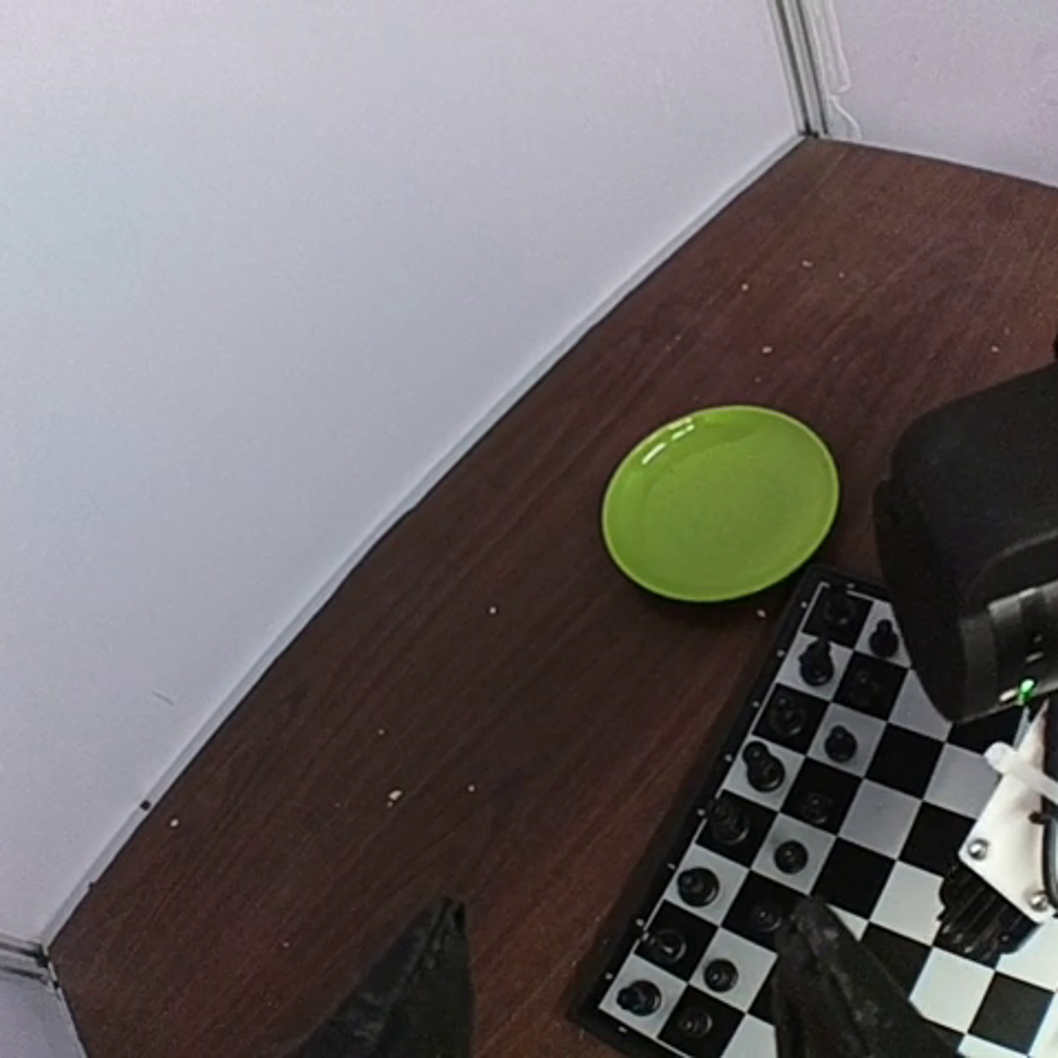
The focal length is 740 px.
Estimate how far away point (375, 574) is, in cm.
54.7
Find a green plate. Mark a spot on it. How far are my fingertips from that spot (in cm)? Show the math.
Where the fingertips would meet: pixel (623, 936), depth ≈ 9.3 cm
Green plate: pixel (721, 501), depth ≈ 47.2 cm
Ahead = object depth − fingertip depth = 47.2 − 9.3 = 37.9 cm
Right of the fingertips ≈ 6.7 cm
Down from the fingertips ≈ -8.5 cm
Straight-line distance = √(ahead² + right² + down²) = √(37.9² + 6.7² + (-8.5)²) = 39.4 cm
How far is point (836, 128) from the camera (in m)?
0.743
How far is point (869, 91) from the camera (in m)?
0.681
